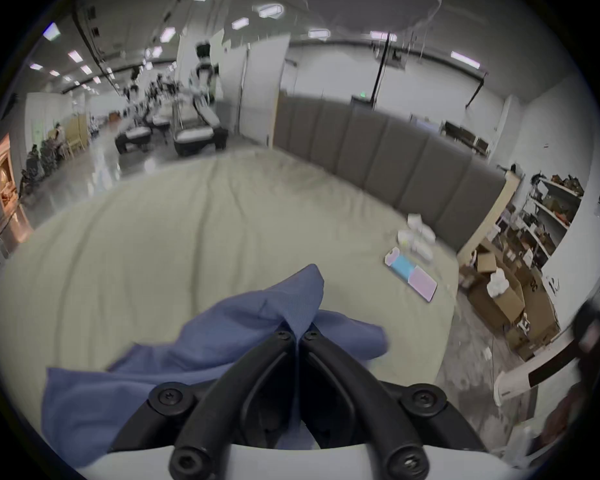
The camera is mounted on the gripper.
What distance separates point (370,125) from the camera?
23.2 in

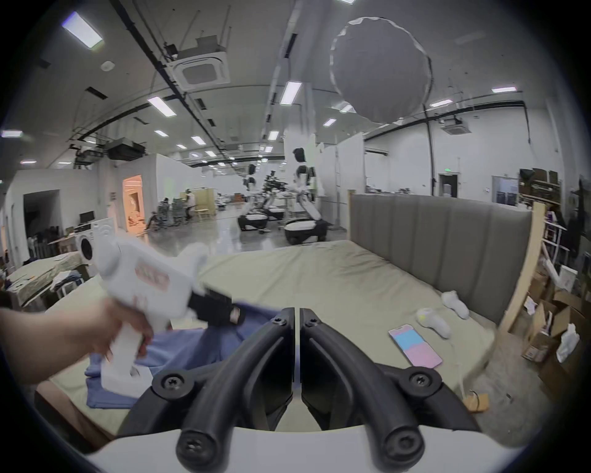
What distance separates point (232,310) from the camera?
10.5 in

